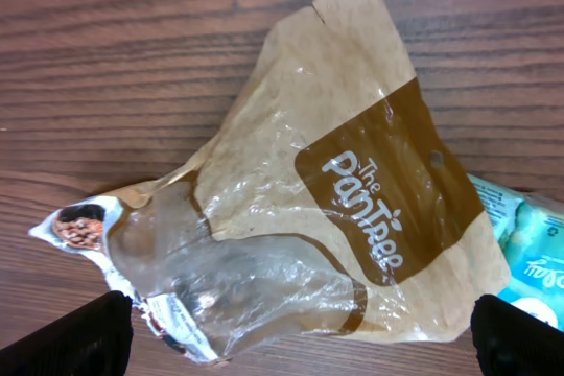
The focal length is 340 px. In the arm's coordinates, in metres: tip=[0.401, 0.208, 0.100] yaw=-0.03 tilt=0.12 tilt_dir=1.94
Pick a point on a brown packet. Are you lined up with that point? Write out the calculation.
Brown packet: pixel (311, 231)
Where the gripper would land: (316, 233)
Offset right in the picture ≈ -0.002 m
Offset up in the picture ≈ 0.000 m
Picture right, in the arm's axes = (cos(yaw), sin(yaw)) = (cos(-0.03), sin(-0.03)) = (1.000, -0.030)
Picture up, in the arm's axes = (-sin(yaw), cos(yaw)) = (0.030, 1.000)
Move = offset right * picture right + offset up * picture up = -0.002 * (1.000, -0.030) + 0.000 * (0.030, 1.000) = (-0.002, 0.000) m
Target = tip + move = (0.401, 0.208) + (-0.002, 0.000) = (0.399, 0.208) m
Length of the move = sqrt((-0.002)^2 + 0.000^2) = 0.002 m
Lined up (within 0.02 m)? 0.002 < 0.02, so yes
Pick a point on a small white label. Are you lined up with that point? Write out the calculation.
Small white label: pixel (170, 313)
Where the gripper would land: (316, 233)
Offset right in the picture ≈ -0.082 m
Offset up in the picture ≈ -0.064 m
Picture right, in the arm's axes = (cos(yaw), sin(yaw)) = (cos(-0.03), sin(-0.03)) = (1.000, -0.030)
Picture up, in the arm's axes = (-sin(yaw), cos(yaw)) = (0.030, 1.000)
Move = offset right * picture right + offset up * picture up = -0.082 * (1.000, -0.030) + (-0.064) * (0.030, 1.000) = (-0.084, -0.062) m
Target = tip + move = (0.401, 0.208) + (-0.084, -0.062) = (0.317, 0.146) m
Length of the move = sqrt((-0.084)^2 + (-0.062)^2) = 0.104 m
Lined up (within 0.02 m)? 0.104 >= 0.02, so no
